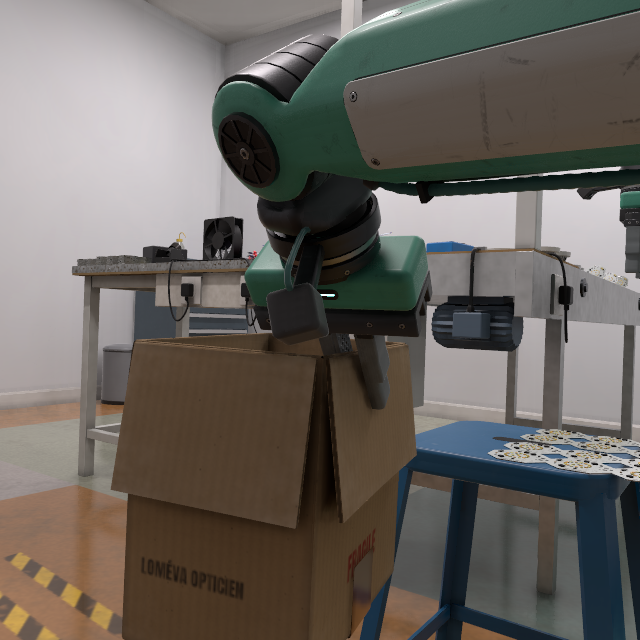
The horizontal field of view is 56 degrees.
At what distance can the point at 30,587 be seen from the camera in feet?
4.18

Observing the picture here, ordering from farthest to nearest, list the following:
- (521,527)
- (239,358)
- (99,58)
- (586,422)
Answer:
(99,58), (586,422), (521,527), (239,358)

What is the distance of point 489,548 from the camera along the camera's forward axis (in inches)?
62.58

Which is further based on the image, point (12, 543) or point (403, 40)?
point (12, 543)

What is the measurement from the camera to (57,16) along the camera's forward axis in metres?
3.71

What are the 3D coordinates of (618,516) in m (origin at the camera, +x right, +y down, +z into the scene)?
(0.946, 0.623, 1.900)

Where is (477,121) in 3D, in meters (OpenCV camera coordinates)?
(0.057, -0.072, 0.219)

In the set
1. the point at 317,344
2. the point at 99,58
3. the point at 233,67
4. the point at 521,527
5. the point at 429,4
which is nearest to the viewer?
the point at 429,4

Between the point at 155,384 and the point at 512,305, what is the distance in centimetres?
92.7

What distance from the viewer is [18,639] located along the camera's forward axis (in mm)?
1073

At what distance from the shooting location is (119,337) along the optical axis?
415.0cm

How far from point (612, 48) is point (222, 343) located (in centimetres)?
41.6

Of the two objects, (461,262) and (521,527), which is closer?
(461,262)

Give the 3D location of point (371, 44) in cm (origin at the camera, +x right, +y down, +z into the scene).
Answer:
(2.1, -11.3, 24.6)

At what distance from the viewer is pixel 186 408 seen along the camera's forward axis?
1.328 ft

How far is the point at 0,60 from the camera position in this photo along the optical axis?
3438mm

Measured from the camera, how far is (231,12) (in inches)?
171.71

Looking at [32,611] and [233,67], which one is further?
[233,67]

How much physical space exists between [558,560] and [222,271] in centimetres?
117.3

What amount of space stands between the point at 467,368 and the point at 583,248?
95.4 centimetres

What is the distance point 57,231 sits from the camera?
3753 mm

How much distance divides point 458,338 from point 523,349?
7.930ft

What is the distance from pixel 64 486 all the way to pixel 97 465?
290mm
